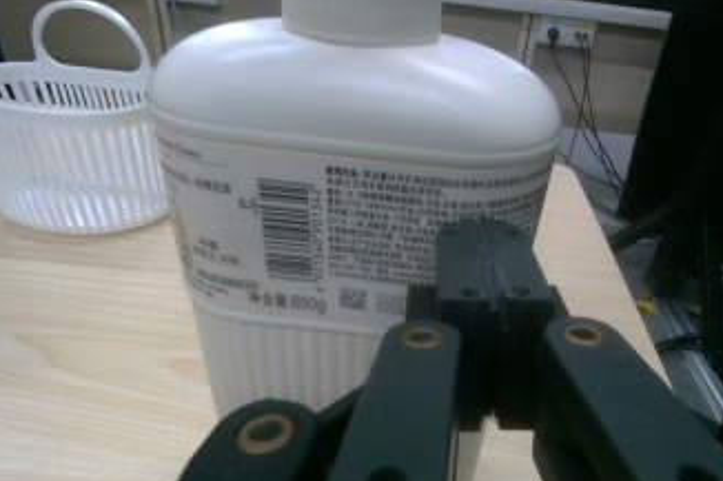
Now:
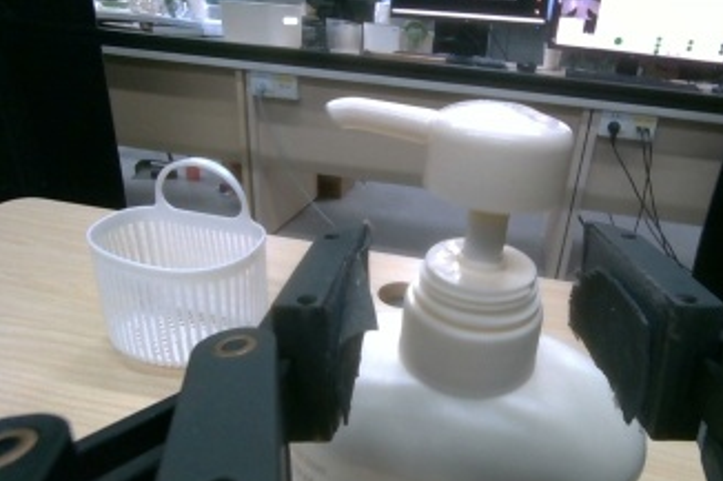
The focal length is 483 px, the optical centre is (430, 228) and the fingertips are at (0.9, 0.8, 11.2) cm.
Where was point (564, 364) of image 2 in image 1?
[470, 46]
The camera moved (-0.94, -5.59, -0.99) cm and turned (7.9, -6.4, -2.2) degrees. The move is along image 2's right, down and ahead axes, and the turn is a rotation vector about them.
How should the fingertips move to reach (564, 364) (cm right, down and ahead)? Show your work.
In image 1: (470, 46)
Lens distortion: small
Without the rotation = (470, 46) rotated by (-7.9, 6.4, 2.2) degrees = (528, 119)
Shift in y = 119 - 364 = -245 px
Pixels from centre = 119 - 228 = -109 px
Depth = (focal length × move down - pixels from centre × move ahead) / shift = (483 × (-5.59) - (-109) × (-0.99)) / (-245) = (-2699.97 - 107.91) / (-245) = -2807.88 / (-245) = 11.5 cm
Right of the camera = (x - centre x) × depth / focal length = (564 - 430) × 11.5 / 483 = 3.2 cm
Down from the camera = (y - centre y) × depth / focal length = (364 - 228) × 11.5 / 483 = 3.2 cm
Offset = (right, down, depth) - fingertips = (3.2, 3.2, 11.5) - (0.9, 0.8, 11.2) = (2.3, 2.4, 0.3) cm
Would the fingertips close on that exact spot? no
